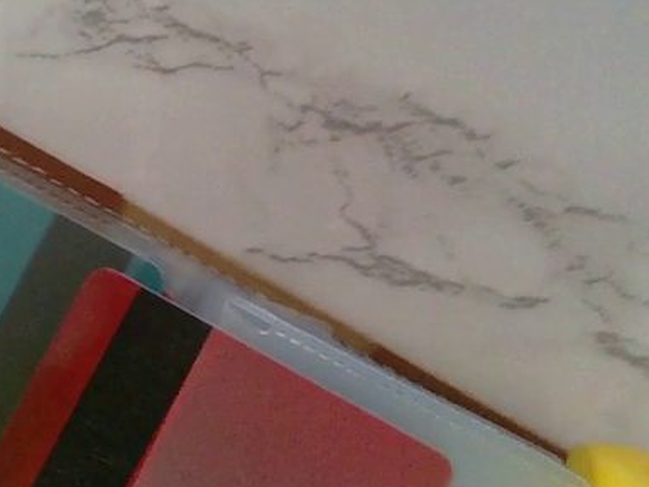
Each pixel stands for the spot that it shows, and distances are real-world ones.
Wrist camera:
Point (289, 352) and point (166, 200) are 3.0 cm apart.
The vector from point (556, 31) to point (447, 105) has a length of 2.1 cm.
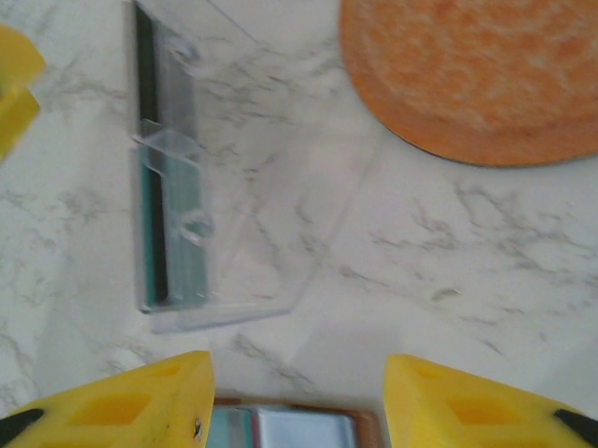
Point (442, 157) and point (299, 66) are 12.3 cm apart.
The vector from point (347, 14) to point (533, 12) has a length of 10.8 cm.
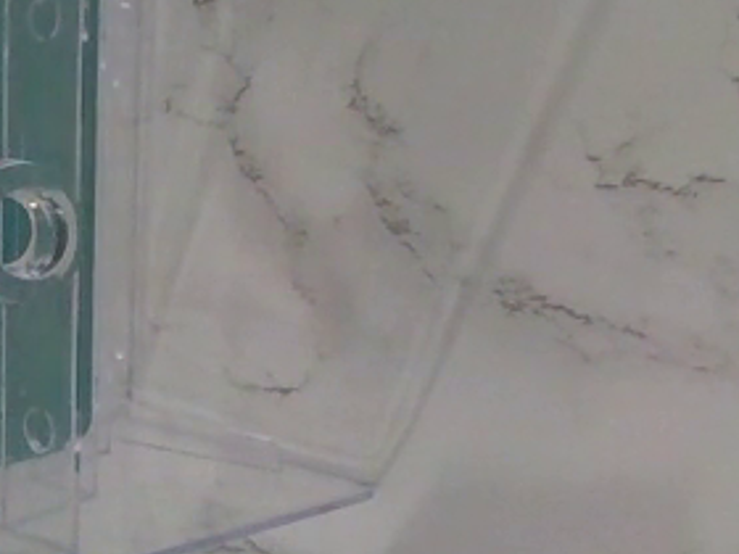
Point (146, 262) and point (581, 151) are 11.6 cm apart.
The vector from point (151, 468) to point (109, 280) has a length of 4.7 cm.
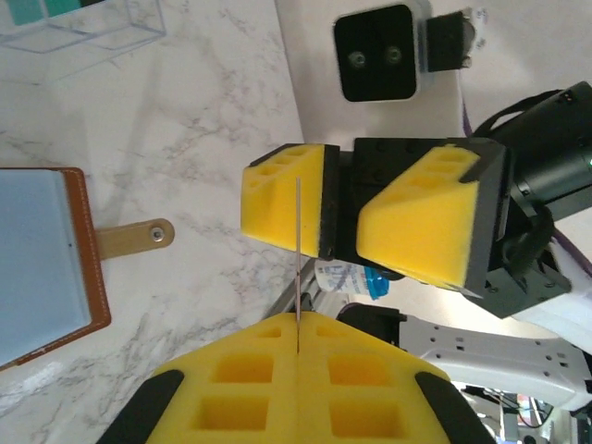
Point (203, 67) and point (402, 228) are 34.5 cm apart.
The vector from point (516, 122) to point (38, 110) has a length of 28.8 cm.
